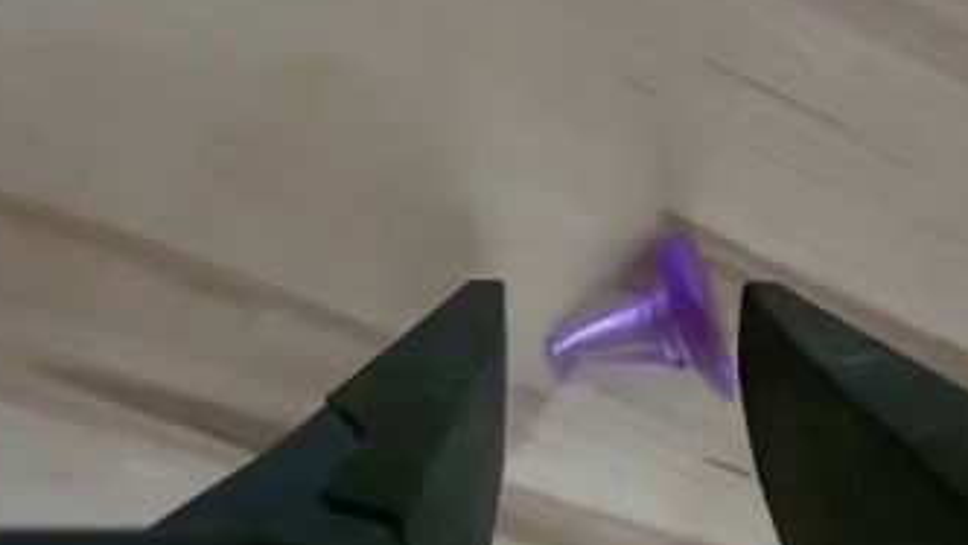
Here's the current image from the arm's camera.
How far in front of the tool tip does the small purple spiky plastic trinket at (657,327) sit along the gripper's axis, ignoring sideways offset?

1.2 cm

